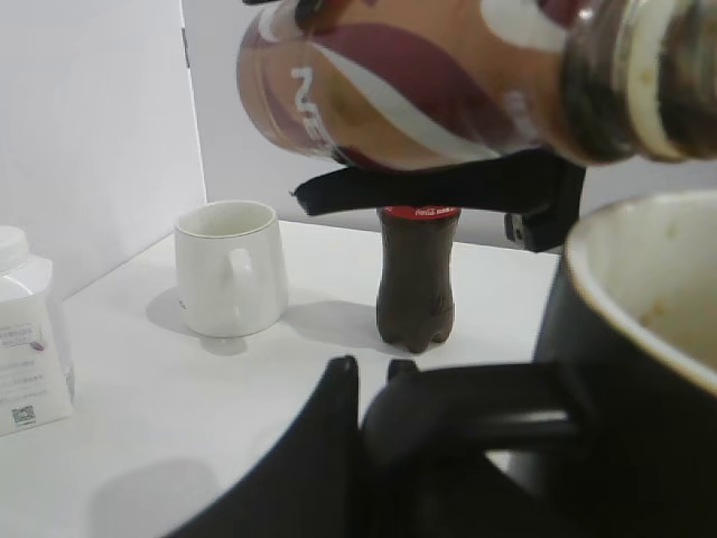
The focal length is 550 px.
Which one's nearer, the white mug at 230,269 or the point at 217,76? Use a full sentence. Between the white mug at 230,269 and the point at 217,76, the one that comes first in depth is the white mug at 230,269.
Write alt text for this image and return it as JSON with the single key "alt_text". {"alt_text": "Close view past a dark gripper of a tilted brown and orange bottle, with a white mug, a cola bottle and a white-capped container on a white table."}
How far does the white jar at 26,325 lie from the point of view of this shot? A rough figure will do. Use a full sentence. Measured from the camera, the white jar at 26,325 is 331 millimeters away.
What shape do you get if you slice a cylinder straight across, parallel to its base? Slicing a right circular cylinder parallel to its base gives a circle.
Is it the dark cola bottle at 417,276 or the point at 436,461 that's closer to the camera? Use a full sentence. Comparing the dark cola bottle at 417,276 with the point at 436,461, the nearer to the camera is the point at 436,461.
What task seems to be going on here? Tipping a bottle, perhaps to pour
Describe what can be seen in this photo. A dark gripper is close to the camera, with a tilted brown and orange bottle above it and the pale rim of a cup-like container at the right. Behind them, a white mug, a dark cola bottle with a red label and a white-capped container stand on a white surface. Plain, light-coloured panels form the background.
